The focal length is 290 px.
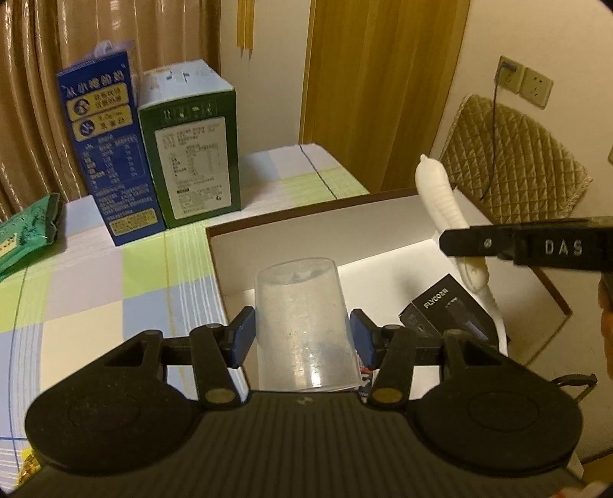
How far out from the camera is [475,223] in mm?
342

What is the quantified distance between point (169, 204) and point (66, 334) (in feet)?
0.803

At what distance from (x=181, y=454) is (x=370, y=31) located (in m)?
0.685

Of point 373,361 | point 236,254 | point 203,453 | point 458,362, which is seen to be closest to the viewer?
point 203,453

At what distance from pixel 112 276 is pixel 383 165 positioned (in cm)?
75.7

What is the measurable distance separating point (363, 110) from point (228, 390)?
69.5 cm

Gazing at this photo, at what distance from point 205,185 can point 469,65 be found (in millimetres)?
750

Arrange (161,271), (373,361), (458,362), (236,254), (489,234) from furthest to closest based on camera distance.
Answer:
(161,271)
(236,254)
(489,234)
(373,361)
(458,362)

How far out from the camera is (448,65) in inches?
24.04

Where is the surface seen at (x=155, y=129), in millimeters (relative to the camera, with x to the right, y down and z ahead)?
(-185, -146, 296)

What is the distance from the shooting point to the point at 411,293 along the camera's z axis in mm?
368

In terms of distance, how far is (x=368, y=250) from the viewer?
39.2 centimetres

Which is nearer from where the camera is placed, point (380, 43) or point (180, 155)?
point (180, 155)

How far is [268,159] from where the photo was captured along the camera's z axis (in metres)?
0.573

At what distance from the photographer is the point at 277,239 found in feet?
1.002

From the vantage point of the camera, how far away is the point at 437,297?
0.311 metres

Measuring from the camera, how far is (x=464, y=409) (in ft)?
0.163

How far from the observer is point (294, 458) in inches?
1.67

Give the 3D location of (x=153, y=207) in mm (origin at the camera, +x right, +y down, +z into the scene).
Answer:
(-222, -59, 373)

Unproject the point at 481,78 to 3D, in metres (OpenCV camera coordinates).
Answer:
(0.472, -0.457, 0.564)

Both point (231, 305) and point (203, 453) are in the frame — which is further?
point (231, 305)

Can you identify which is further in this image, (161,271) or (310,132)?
(310,132)

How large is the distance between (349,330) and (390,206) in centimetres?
24.4
